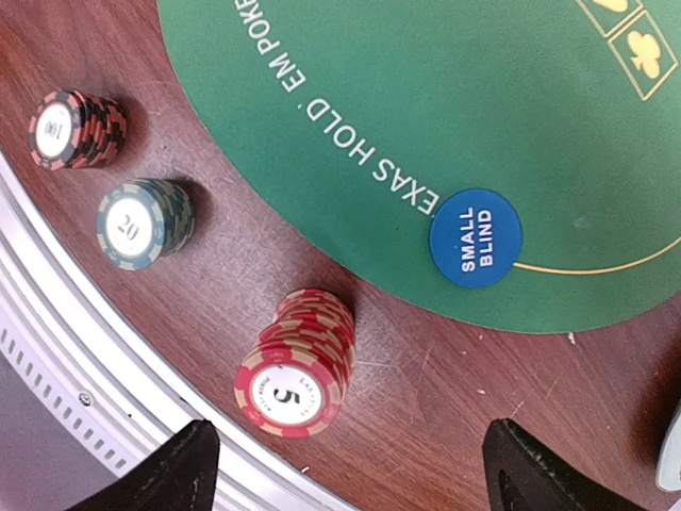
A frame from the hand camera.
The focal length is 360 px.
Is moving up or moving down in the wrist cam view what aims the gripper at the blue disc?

up

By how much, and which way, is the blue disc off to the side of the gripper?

2.4 inches to the right

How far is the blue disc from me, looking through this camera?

6.6 inches

